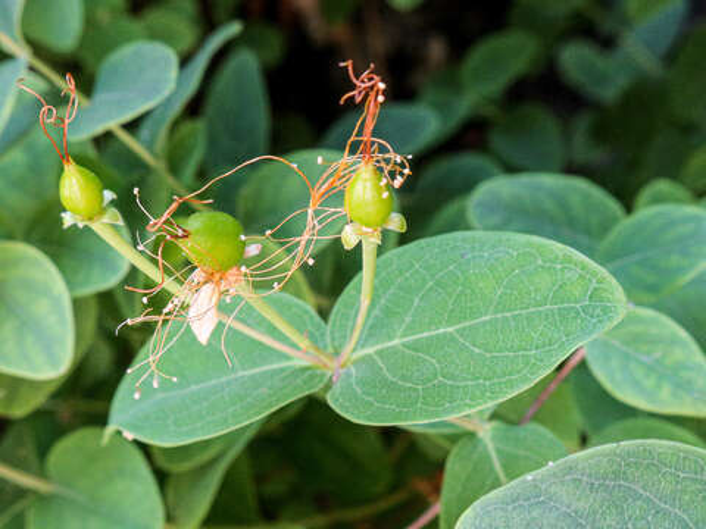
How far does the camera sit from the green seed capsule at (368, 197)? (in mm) 156 millimetres
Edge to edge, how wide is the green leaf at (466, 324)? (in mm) 27 millimetres
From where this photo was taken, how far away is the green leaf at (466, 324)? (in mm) 176 millimetres
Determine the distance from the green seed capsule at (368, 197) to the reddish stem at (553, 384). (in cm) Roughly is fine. 8 centimetres
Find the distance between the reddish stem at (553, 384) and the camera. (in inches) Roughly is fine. 9 inches
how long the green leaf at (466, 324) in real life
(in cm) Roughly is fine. 5 centimetres
